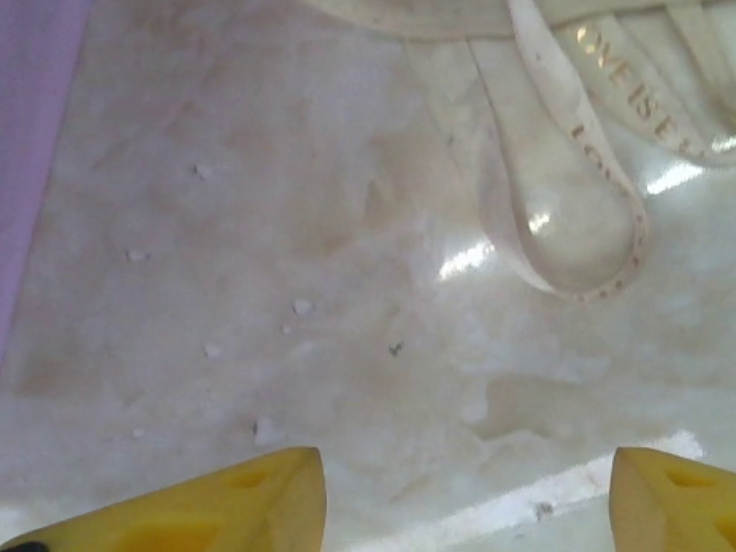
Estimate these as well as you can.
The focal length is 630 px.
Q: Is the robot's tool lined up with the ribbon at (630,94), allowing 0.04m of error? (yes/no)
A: No
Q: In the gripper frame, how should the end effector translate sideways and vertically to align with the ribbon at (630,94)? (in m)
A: Right 0.062m, up 0.021m
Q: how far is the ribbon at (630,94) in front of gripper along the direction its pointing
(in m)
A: Around 0.164m
